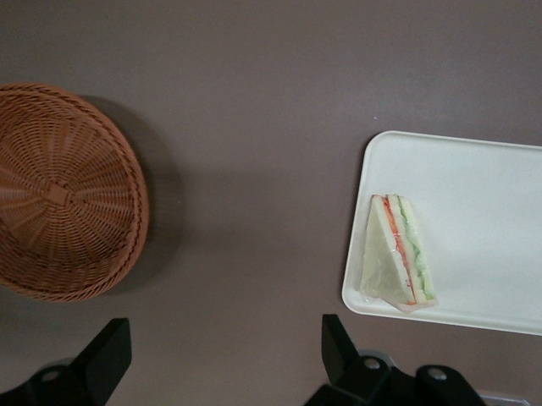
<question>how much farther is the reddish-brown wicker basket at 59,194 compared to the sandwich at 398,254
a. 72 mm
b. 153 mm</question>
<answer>a</answer>
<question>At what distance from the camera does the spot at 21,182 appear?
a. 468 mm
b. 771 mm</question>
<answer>a</answer>
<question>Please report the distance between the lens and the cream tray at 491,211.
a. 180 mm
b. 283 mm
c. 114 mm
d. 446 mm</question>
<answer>d</answer>
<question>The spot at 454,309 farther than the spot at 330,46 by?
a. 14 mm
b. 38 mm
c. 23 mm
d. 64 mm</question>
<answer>d</answer>
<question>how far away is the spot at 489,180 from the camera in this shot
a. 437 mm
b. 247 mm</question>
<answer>a</answer>
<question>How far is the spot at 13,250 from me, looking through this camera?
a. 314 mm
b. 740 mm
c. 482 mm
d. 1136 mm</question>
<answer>c</answer>
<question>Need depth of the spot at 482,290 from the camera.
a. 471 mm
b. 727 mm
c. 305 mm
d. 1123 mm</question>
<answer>a</answer>
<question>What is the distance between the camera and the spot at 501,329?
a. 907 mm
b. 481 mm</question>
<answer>b</answer>
